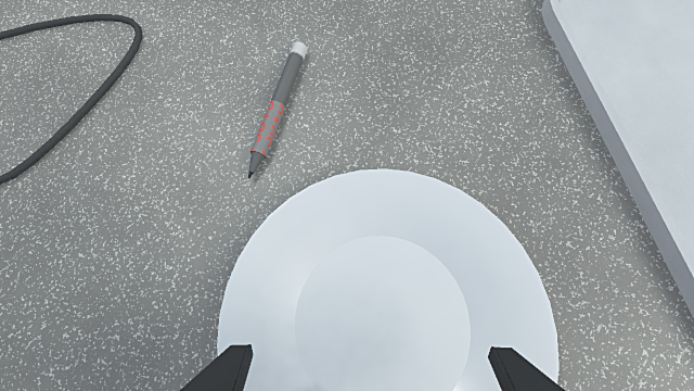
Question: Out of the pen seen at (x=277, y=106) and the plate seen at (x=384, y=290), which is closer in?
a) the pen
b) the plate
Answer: b)

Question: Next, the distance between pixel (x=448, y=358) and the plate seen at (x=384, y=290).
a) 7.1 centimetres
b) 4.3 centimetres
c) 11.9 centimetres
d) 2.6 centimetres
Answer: b)

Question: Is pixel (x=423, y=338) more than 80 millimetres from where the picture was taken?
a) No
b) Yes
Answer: b)

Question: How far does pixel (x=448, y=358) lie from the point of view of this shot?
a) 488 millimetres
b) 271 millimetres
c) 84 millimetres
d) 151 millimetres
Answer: d)

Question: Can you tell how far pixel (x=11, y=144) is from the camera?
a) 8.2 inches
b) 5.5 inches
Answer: a)

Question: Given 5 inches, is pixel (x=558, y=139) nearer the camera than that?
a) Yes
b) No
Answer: b)

